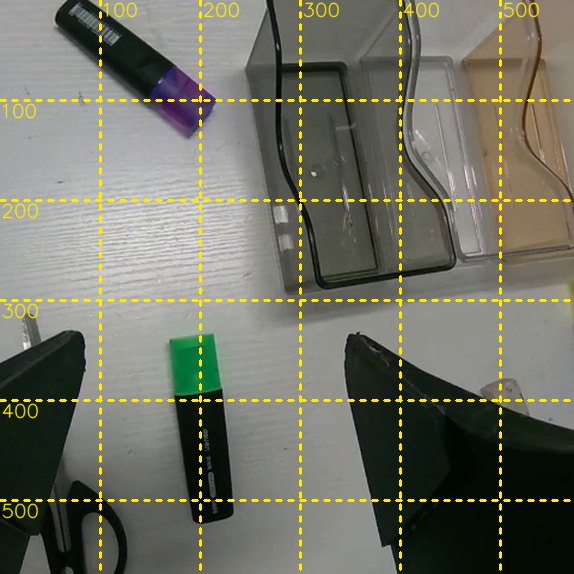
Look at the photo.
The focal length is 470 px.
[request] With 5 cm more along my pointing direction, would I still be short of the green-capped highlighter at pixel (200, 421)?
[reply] No.
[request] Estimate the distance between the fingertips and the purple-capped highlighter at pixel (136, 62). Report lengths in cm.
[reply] 20.3 cm.
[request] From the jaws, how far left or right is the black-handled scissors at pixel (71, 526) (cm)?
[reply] Left by 8.0 cm.
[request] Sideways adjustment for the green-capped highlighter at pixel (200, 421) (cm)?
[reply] Left by 1.1 cm.
